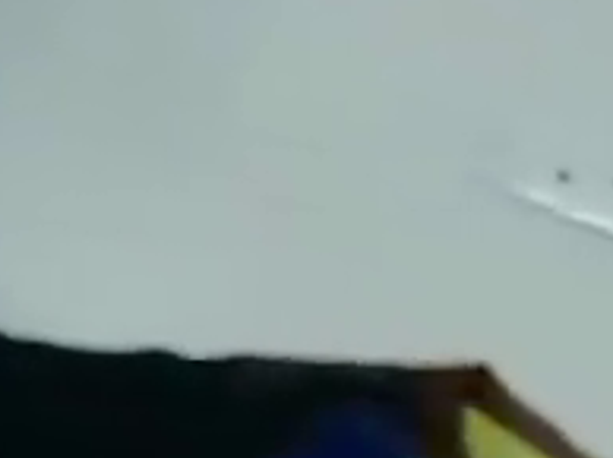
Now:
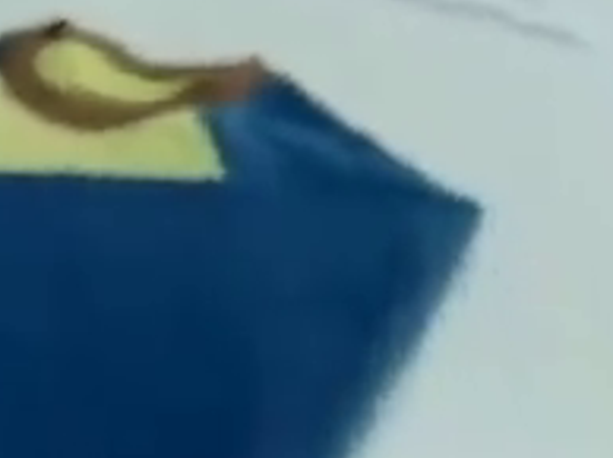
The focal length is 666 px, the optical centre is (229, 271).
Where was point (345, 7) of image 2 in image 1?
out of view
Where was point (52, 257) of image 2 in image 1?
out of view
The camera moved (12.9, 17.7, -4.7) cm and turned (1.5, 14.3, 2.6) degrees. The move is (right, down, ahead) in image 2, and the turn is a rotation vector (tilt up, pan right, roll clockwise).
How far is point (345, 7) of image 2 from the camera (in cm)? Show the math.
Match in image 1: out of view, so can't triangulate
Depth ≈ 33.4 cm
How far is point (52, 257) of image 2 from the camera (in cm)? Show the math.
Match in image 1: out of view, so can't triangulate
Depth ≈ 21.0 cm
